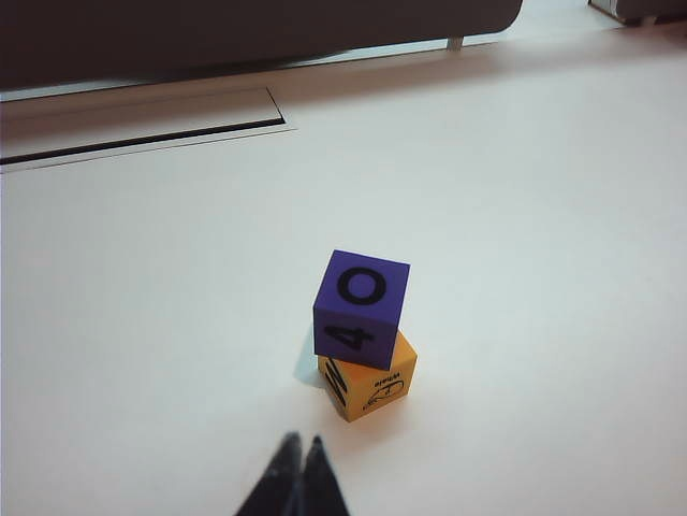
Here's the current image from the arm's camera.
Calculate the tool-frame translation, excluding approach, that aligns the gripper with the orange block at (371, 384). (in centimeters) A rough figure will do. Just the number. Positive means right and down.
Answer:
(2, 15)
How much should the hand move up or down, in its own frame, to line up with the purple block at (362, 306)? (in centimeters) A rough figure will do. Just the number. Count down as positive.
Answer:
8
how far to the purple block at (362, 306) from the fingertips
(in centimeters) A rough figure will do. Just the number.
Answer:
19
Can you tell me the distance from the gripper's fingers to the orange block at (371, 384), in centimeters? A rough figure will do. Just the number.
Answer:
23
